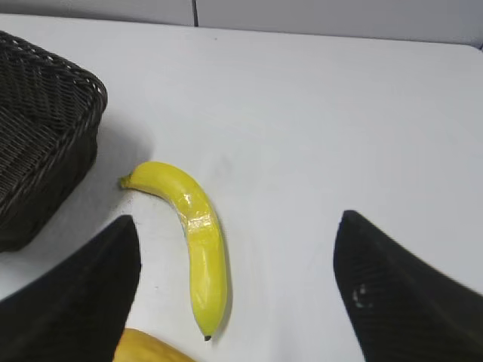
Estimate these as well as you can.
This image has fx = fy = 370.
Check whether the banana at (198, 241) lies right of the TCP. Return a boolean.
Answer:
False
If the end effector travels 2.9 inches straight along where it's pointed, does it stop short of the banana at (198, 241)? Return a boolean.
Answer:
True
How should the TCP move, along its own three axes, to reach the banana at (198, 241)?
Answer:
Left 1.3 inches, down 4.5 inches, forward 6.4 inches
